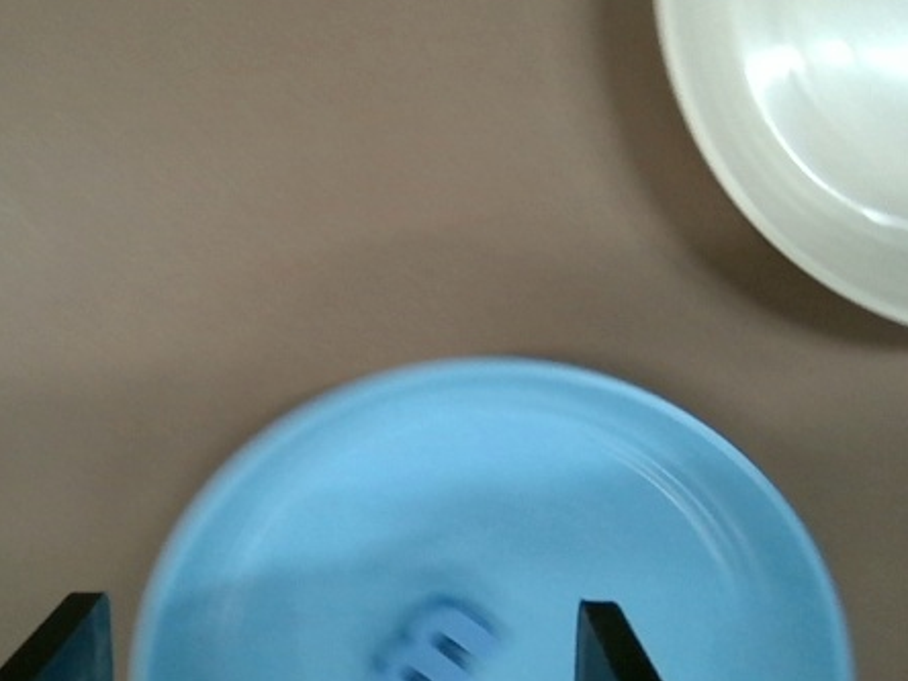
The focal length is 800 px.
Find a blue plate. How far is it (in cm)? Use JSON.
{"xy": [436, 512], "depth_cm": 23.2}
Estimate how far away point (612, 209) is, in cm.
22.7
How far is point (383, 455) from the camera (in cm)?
22.9
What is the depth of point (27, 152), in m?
0.229
